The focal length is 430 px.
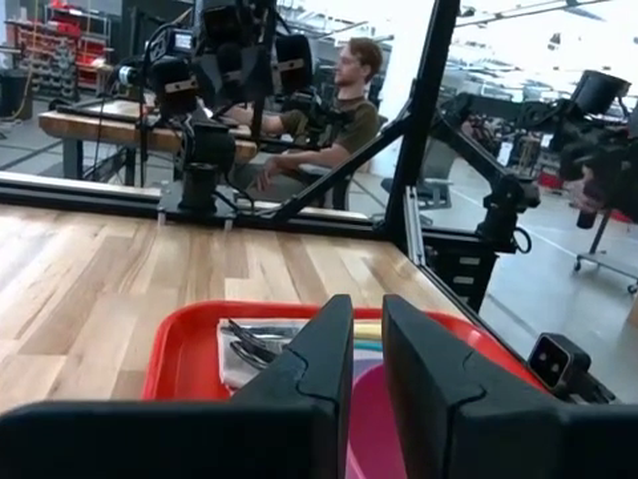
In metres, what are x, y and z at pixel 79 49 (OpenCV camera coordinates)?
(-2.202, -1.739, 4.005)

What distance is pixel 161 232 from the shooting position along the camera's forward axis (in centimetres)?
67.7

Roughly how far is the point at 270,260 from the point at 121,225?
0.786ft

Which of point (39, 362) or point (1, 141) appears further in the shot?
point (1, 141)

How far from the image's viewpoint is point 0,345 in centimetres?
36.9

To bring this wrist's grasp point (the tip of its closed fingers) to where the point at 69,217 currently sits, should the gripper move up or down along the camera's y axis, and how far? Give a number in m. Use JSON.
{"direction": "up", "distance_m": 0.053}

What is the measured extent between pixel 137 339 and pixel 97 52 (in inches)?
177.38

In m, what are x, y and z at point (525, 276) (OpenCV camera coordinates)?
(1.629, 0.289, 3.328)

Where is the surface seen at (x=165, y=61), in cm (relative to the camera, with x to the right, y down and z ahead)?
(-18.3, -21.1, 51.8)

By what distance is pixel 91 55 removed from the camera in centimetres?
404.9

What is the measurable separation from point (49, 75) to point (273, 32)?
4.525m

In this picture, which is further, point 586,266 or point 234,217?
point 586,266

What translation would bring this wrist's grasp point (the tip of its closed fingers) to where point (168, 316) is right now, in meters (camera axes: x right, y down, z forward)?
(-0.157, 0.053, 0.305)

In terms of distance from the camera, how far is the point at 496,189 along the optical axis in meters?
0.869

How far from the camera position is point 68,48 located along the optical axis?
4000mm

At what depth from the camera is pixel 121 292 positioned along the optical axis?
486 millimetres

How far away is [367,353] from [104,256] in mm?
362

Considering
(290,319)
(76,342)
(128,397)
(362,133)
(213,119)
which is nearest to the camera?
(128,397)

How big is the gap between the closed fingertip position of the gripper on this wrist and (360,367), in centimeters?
26.4

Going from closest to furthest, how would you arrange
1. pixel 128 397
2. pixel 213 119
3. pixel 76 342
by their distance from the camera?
pixel 128 397 < pixel 76 342 < pixel 213 119

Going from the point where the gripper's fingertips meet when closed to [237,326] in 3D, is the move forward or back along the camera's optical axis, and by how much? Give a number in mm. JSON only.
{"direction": "forward", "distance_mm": 312}

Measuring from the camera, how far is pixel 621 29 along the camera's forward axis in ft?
12.681

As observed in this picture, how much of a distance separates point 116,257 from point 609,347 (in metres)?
2.736

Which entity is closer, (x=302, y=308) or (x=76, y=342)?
(x=76, y=342)

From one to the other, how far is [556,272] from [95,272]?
3807mm

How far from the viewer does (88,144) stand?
1.623 m

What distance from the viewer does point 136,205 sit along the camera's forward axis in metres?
0.718
